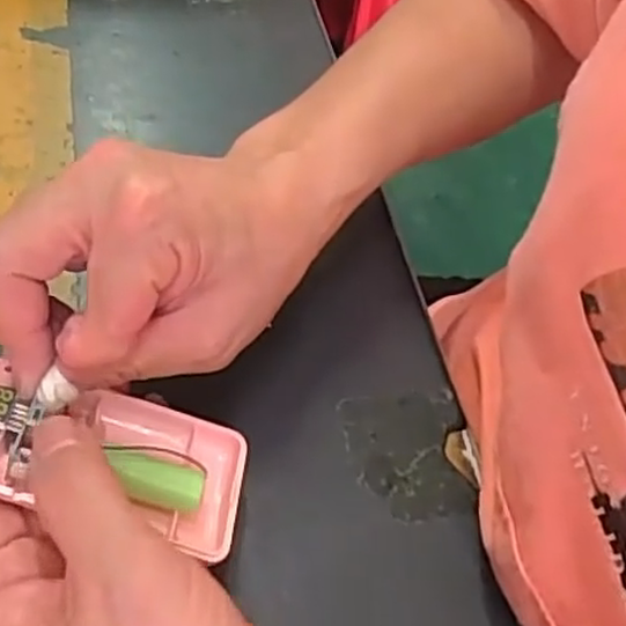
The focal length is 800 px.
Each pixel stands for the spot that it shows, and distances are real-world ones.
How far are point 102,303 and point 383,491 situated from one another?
0.13m

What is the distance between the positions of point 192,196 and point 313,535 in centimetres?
12.9

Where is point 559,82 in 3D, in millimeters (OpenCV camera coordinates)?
(105, -100, 348)

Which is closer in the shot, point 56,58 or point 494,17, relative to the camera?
point 494,17

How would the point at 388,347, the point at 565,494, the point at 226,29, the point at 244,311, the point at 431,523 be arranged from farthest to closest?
1. the point at 226,29
2. the point at 388,347
3. the point at 431,523
4. the point at 244,311
5. the point at 565,494

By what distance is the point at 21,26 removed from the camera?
0.42 m

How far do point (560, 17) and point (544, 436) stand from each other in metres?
0.17

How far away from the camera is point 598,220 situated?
209 millimetres

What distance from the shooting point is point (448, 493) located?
0.31 metres

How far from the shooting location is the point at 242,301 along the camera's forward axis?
26.3 centimetres

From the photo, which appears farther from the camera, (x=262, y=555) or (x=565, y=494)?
(x=262, y=555)

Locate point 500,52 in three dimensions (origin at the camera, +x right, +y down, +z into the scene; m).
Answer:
(0.075, -0.105, 0.323)

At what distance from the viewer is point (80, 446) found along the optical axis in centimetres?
22.9

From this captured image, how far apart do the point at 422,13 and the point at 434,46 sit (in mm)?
21

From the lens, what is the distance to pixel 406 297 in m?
0.36

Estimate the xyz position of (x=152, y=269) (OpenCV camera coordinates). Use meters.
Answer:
(-0.048, -0.013, 0.235)

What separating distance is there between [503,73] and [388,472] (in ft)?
0.54

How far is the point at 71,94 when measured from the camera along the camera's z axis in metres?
0.40

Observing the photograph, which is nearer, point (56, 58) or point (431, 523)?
point (431, 523)

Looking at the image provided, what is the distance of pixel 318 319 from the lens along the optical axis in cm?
33.9

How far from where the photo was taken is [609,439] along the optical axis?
0.700ft

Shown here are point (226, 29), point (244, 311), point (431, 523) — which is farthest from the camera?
point (226, 29)

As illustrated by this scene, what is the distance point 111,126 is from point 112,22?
8.6 cm
